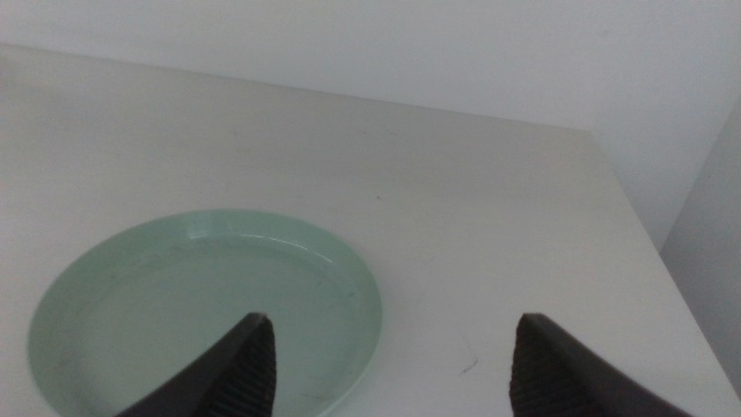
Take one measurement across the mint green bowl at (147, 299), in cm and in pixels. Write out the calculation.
Actual size ≈ 19.2 cm
Edge pixels: (36, 313), (381, 313)
Size in pixels = 381 − 36 = 345 px
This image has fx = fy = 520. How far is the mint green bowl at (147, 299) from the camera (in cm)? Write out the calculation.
Depth = focal length × actual size / size in pixels = 520 × 19.2 / 345 = 28.9 cm
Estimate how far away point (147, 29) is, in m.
0.62
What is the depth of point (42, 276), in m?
0.33
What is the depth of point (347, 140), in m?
0.54
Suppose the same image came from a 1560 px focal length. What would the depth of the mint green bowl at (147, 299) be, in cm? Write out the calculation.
Depth = focal length × actual size / size in pixels = 1560 × 19.2 / 345 = 86.8 cm
